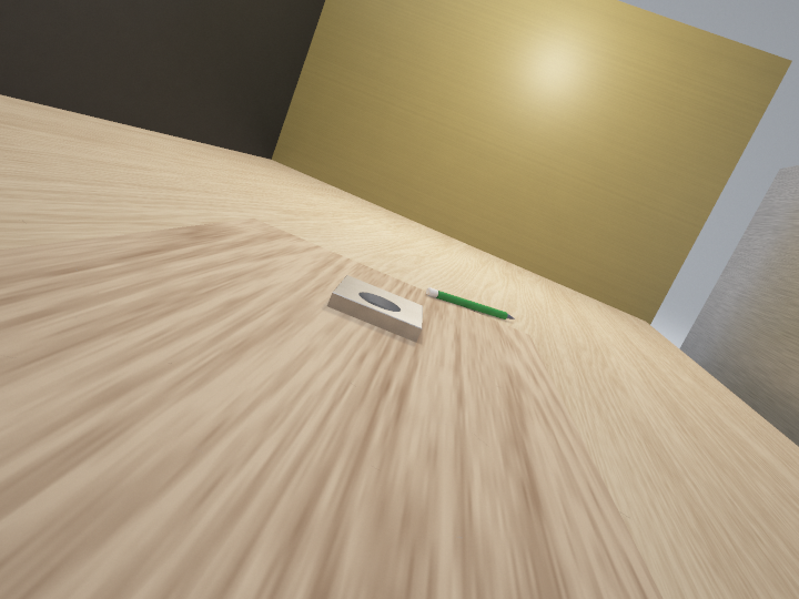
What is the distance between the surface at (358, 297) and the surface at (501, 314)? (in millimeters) 228 millimeters
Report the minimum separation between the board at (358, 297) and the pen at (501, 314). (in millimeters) 96 millimeters
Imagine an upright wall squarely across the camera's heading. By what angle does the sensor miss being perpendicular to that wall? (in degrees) 77 degrees
